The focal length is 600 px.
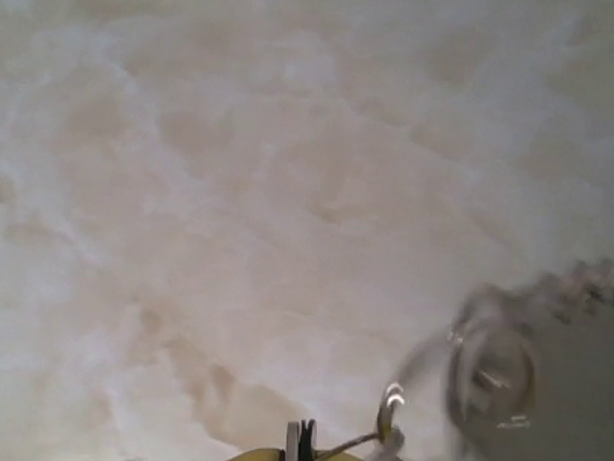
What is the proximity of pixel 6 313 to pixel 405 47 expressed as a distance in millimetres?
189

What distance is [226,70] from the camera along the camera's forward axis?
246mm

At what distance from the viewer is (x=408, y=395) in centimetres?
19.4

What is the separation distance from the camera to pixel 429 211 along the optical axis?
0.690 feet

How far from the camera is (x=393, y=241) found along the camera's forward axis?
0.689ft

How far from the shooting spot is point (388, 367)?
0.649 ft

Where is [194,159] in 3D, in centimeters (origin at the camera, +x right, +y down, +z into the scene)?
(-4.4, -2.8, 23.7)

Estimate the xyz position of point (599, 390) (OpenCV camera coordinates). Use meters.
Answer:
(0.090, 0.049, 0.182)

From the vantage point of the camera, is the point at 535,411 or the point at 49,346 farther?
the point at 49,346

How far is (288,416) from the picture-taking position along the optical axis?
0.656 ft

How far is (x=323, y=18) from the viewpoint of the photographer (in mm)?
243

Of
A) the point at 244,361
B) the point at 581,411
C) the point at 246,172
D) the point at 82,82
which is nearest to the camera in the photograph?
the point at 581,411

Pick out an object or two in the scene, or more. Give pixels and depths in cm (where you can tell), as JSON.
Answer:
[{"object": "key", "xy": [294, 455], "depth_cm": 8.5}, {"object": "silvery chain", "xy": [598, 284]}]

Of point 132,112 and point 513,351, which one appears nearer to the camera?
point 513,351

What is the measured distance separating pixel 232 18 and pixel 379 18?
6.2 cm

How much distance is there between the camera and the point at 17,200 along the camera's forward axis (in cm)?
25.1

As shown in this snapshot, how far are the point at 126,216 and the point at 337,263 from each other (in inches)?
3.46
